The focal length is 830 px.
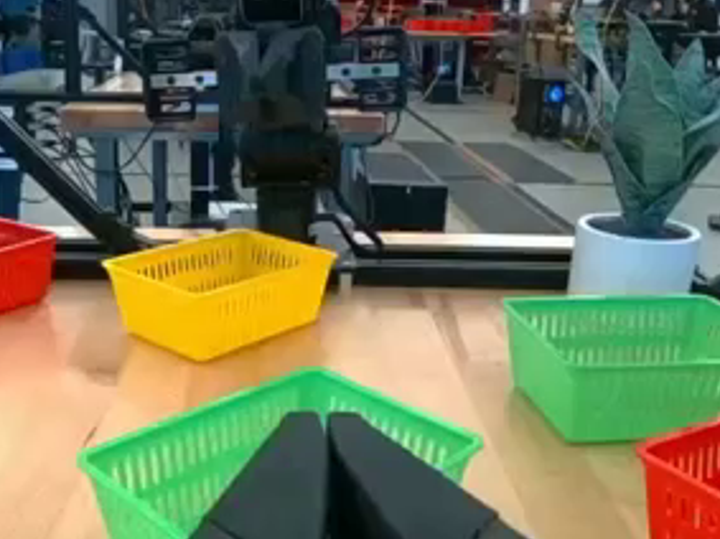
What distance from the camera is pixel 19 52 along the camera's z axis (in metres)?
2.245

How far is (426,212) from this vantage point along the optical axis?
270.5 centimetres

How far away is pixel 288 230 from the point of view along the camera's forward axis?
2.456 feet

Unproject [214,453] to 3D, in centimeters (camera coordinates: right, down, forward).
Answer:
(-7.2, 9.1, 39.9)

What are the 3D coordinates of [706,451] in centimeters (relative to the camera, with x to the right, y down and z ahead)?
(16.4, 8.8, 41.3)

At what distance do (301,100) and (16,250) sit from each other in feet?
0.865

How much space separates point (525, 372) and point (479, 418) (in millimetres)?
50

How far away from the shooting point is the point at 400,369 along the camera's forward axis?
594 millimetres

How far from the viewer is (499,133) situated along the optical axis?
6.230 meters

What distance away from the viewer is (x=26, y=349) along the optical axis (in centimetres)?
58.8

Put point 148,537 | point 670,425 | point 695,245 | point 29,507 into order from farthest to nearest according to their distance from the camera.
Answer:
point 695,245 → point 670,425 → point 29,507 → point 148,537

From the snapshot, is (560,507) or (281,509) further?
(560,507)

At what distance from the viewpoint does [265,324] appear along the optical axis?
0.624 metres

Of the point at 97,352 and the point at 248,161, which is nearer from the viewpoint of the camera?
the point at 97,352

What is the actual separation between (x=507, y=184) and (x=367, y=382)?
16.254 feet

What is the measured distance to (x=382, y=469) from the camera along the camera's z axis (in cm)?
8.7

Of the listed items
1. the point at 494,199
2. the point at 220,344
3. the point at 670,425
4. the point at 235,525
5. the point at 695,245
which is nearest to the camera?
the point at 235,525

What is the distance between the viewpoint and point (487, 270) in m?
0.789

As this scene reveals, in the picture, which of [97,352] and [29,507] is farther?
[97,352]

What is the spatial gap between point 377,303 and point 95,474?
0.412 metres

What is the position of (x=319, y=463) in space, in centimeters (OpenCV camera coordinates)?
(-0.4, 2.0, 8.5)

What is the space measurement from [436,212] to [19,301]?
2.127 meters

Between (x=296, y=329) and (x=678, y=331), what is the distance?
278 millimetres
